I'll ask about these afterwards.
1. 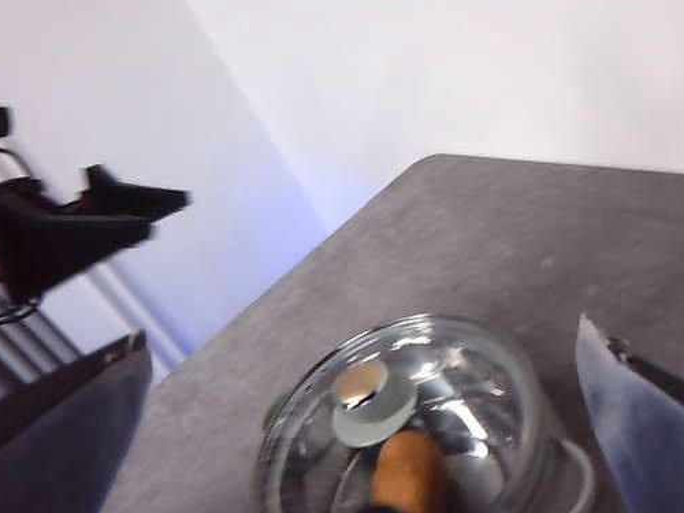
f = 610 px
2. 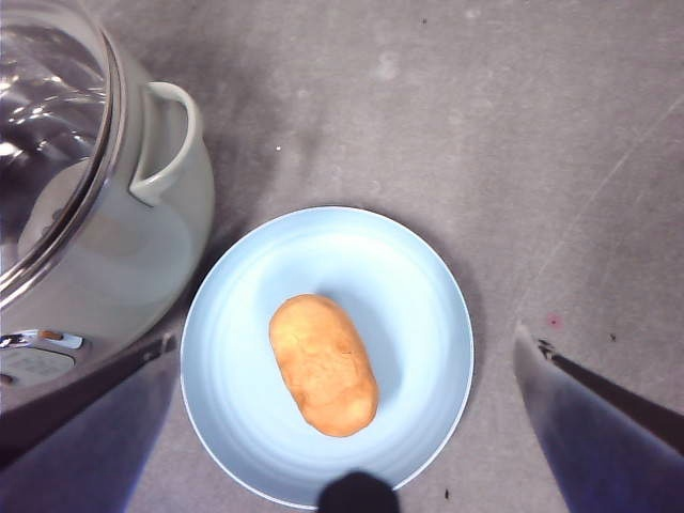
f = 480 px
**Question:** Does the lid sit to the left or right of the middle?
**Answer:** Left.

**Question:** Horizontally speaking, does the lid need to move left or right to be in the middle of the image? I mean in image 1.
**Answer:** Left.

